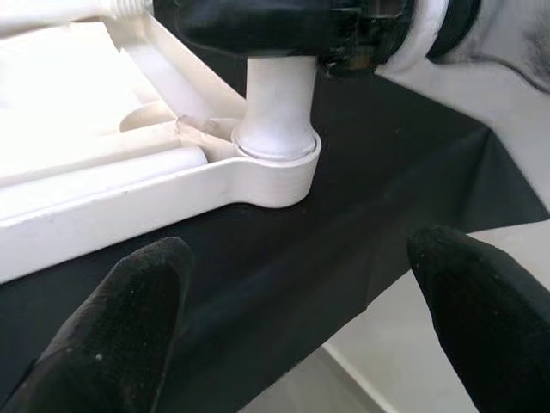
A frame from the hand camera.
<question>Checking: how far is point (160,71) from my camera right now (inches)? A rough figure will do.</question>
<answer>14 in</answer>
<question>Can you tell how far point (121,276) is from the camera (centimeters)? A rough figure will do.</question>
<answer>7 cm</answer>
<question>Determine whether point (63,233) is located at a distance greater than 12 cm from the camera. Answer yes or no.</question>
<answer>yes</answer>
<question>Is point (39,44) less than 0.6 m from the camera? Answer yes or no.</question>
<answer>yes</answer>
